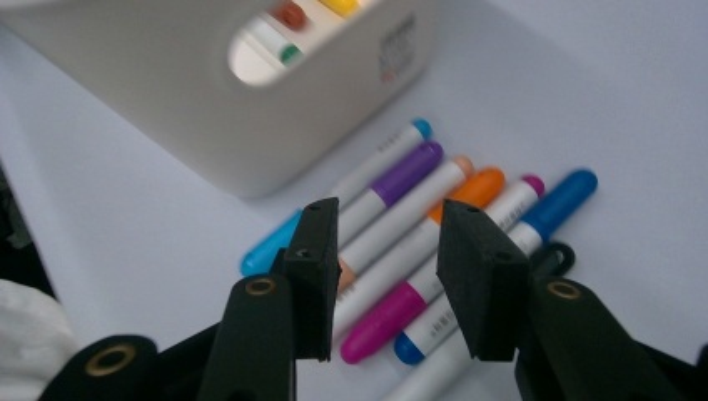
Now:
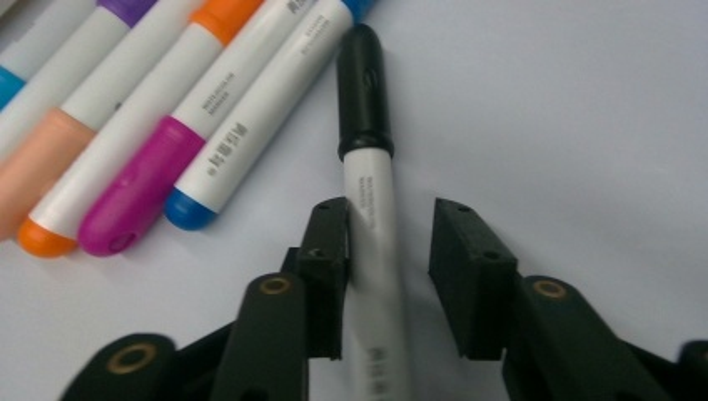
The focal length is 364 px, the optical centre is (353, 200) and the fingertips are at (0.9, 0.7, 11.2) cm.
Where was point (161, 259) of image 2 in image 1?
[379, 374]
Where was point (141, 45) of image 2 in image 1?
[392, 223]
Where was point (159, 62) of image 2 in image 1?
[401, 237]
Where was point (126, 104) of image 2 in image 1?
[377, 263]
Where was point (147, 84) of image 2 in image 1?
[394, 254]
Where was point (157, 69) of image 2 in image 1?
[401, 244]
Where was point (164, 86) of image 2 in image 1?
[404, 258]
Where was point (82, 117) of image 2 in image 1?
[350, 264]
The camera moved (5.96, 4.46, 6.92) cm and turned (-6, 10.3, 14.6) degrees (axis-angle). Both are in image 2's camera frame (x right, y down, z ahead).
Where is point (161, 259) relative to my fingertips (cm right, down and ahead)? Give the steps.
In image 1: (379, 374)
Lens distortion: small
Corrected for the turn = (379, 374) rotated by (6, -10.3, -14.6) degrees = (351, 325)
Disparity in x = 351 - 161 = 190 px
Pixels from centre = 351 - 353 = -2 px
Depth = (focal length * move right - pixels from centre * move ahead) / disparity = (364 * 5.96 - (-2) * 6.92) / 190 = (2169.44 - (-13.84)) / 190 = 2183.28 / 190 = 11.5 cm
Right of the camera = (x - centre x) * depth / focal length = (161 - 353) * 11.5 / 364 = -6.1 cm
Down from the camera = (y - centre y) * depth / focal length = (259 - 200) * 11.5 / 364 = 1.9 cm
From the fingertips = (right, down, depth) - fingertips = (-6.1, 1.9, 11.5) - (0.9, 0.7, 11.2) = (-7.0, 1.2, 0.3) cm
If I closed now, would that point be between the fingertips? no
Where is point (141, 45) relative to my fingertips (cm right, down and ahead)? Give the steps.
In image 1: (392, 223)
Lens distortion: small
Corrected for the turn = (392, 223) rotated by (6, -10.3, -14.6) degrees = (327, 183)
Disparity in x = 327 - 141 = 186 px
Pixels from centre = 327 - 353 = -26 px
Depth = (focal length * move right - pixels from centre * move ahead) / disparity = (364 * 5.96 - (-26) * 6.92) / 186 = (2169.44 - (-179.92)) / 186 = 2349.36 / 186 = 12.6 cm
Right of the camera = (x - centre x) * depth / focal length = (141 - 353) * 12.6 / 364 = -7.3 cm
Down from the camera = (y - centre y) * depth / focal length = (45 - 200) * 12.6 / 364 = -5.4 cm
From the fingertips = (right, down, depth) - fingertips = (-7.3, -5.4, 12.6) - (0.9, 0.7, 11.2) = (-8.2, -6.1, 1.4) cm
If I closed now, would that point be between the fingertips? no
